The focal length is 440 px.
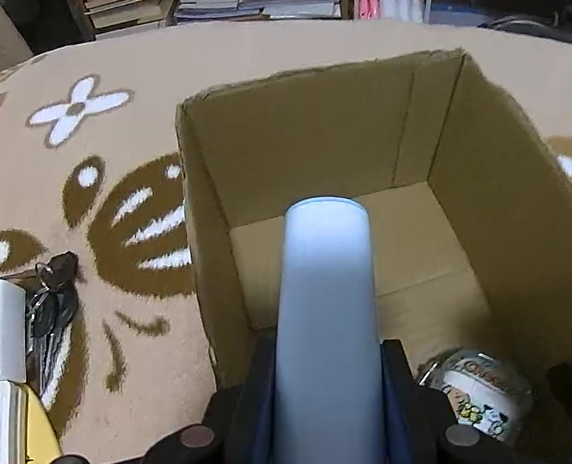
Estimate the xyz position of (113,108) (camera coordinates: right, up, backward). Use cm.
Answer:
(-15.7, 11.1, -36.1)

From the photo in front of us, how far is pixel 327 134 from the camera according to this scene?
225 millimetres

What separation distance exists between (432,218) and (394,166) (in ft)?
0.139

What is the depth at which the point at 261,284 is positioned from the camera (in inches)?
10.08

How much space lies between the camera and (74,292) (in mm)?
268

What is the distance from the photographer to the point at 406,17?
1004mm

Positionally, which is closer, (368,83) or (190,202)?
(190,202)

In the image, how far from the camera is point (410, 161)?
0.264m

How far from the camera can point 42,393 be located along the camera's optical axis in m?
0.235

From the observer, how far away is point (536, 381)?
19.7 cm

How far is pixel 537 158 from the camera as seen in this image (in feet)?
0.533

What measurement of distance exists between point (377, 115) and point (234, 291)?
117mm

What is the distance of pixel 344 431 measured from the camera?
0.091 meters

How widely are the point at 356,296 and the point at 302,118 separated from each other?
12.6cm

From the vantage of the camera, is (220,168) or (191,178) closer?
(191,178)

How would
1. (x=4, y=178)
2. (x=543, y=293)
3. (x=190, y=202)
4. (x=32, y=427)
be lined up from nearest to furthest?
1. (x=190, y=202)
2. (x=543, y=293)
3. (x=32, y=427)
4. (x=4, y=178)

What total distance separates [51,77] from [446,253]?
0.443m

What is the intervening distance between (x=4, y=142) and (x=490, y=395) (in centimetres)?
45.5

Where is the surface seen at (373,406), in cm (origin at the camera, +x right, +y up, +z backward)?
(2.0, -4.1, -9.6)

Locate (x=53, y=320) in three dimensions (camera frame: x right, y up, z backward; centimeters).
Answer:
(-15.4, -5.7, -25.5)

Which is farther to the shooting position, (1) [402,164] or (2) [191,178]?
(1) [402,164]

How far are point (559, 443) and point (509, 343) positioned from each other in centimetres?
6.7

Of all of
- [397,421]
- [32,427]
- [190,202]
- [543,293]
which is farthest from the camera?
[32,427]
